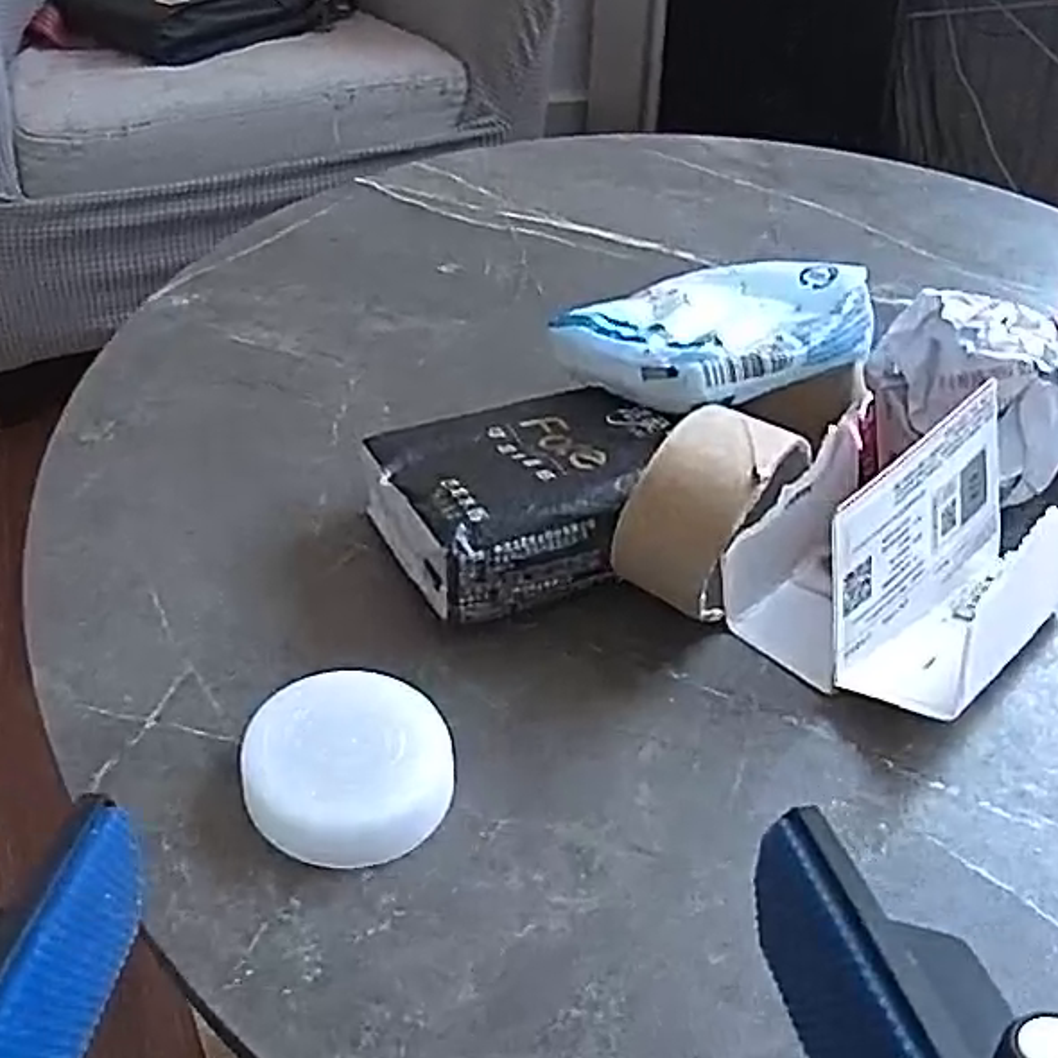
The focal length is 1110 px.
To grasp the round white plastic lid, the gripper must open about 3.9cm.
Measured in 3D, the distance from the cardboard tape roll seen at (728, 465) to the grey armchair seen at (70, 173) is 94.8cm.
